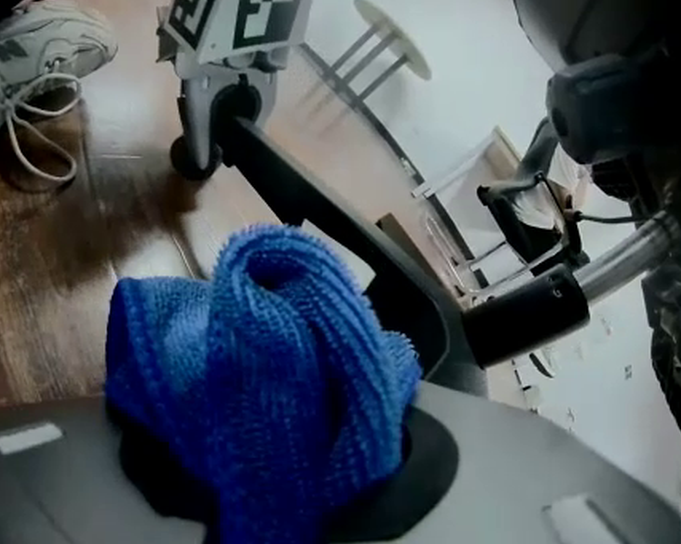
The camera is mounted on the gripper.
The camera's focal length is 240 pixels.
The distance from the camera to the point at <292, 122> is 24.2in.
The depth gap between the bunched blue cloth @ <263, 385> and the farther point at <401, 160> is 88.9in.
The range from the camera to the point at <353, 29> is 71.4in.
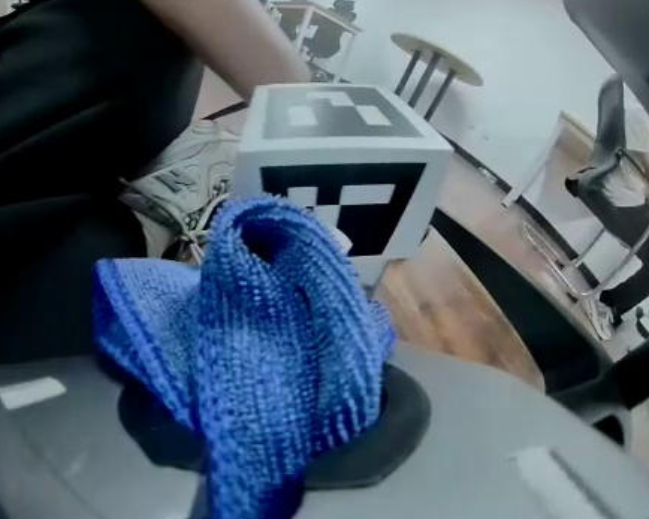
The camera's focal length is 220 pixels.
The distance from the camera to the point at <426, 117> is 81.2in.
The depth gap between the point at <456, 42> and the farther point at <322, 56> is 26.9in.
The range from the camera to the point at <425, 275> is 15.3in.
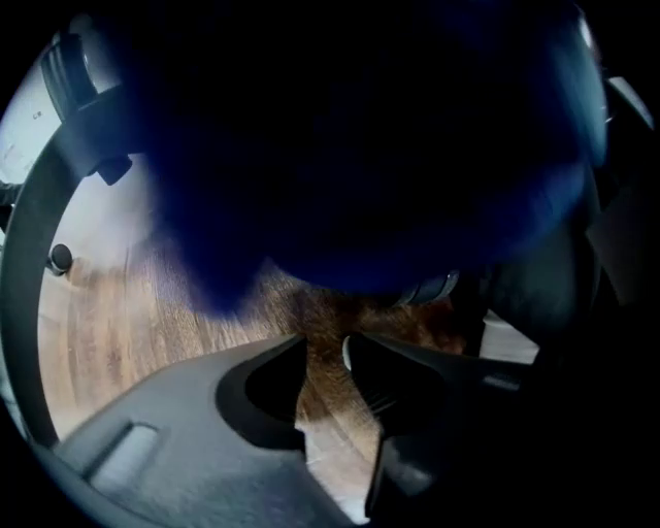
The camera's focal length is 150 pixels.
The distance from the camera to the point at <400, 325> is 4.6in.
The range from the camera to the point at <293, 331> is 4.3in.
